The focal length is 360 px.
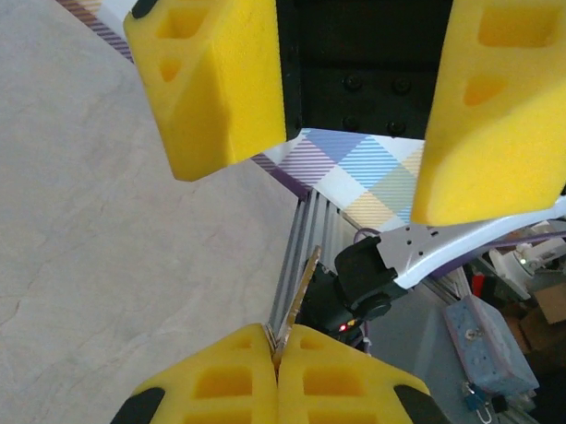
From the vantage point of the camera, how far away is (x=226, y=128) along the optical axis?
79 mm

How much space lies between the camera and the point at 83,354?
0.305 m

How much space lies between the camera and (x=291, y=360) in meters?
0.072

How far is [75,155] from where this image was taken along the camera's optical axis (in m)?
0.423

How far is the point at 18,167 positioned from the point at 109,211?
9.9cm

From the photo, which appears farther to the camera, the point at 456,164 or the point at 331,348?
the point at 331,348

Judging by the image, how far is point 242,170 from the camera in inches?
25.35

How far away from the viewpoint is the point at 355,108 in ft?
0.419

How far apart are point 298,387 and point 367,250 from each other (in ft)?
1.333

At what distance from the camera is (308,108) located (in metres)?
0.134

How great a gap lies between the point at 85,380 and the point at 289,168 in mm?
561

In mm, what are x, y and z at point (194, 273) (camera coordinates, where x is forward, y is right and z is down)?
(437, -107, 74)

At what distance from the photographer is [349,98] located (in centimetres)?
12.6

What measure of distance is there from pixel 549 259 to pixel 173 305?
4.469 feet

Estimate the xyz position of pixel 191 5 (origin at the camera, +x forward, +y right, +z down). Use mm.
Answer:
(76, -19, -44)

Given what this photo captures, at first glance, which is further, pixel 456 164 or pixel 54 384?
pixel 54 384

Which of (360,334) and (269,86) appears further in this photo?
(360,334)
